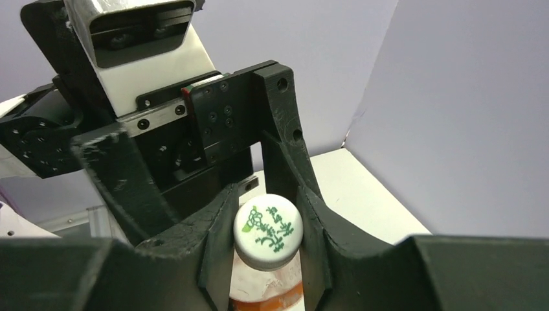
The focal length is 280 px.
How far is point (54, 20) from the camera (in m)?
0.163
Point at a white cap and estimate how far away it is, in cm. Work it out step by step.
Position in the image: (267, 230)
Opposite edges: (268, 194), (268, 270)
Size in the image = 270 − 194 = 76 px
Actual size ≈ 3.0 cm
Distance from the camera = focal length × actual size / size in the image = 280 × 3.0 / 76 = 11.1 cm
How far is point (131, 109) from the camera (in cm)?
13.7
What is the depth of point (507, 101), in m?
0.581
